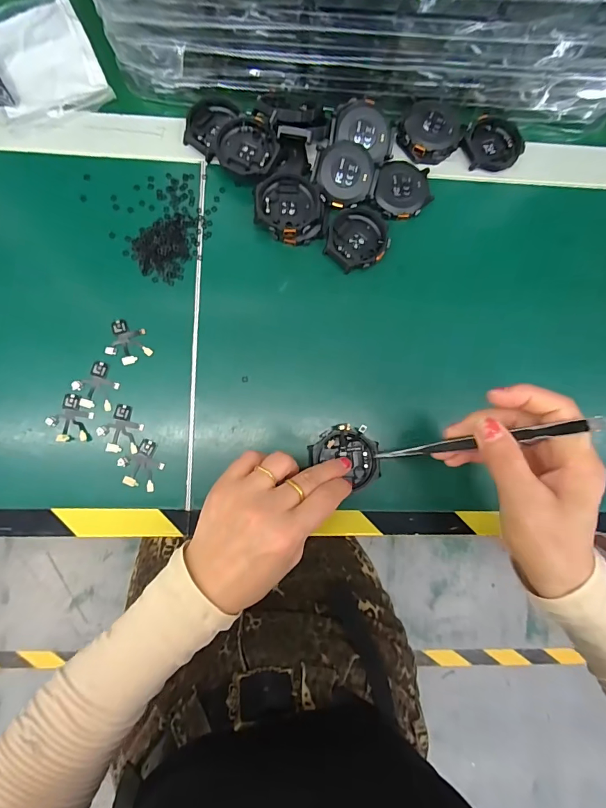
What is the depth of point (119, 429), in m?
0.296
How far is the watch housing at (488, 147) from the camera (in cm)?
34.8
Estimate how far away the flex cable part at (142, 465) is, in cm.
29.6
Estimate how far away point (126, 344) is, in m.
0.306
